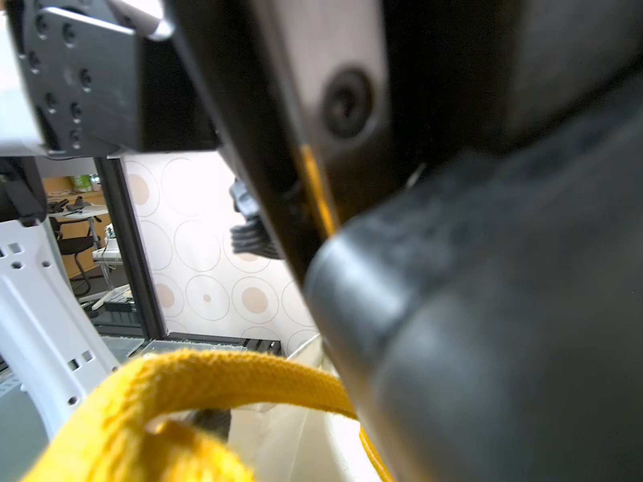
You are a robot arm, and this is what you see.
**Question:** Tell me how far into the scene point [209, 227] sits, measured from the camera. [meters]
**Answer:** about 0.54 m

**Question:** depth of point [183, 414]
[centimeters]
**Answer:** about 7 cm

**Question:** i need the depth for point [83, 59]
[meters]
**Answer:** about 0.09 m

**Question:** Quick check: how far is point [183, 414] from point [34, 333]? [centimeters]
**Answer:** about 26 cm

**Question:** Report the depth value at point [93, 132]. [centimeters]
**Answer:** about 10 cm

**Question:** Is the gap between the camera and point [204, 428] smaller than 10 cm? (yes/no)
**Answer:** yes

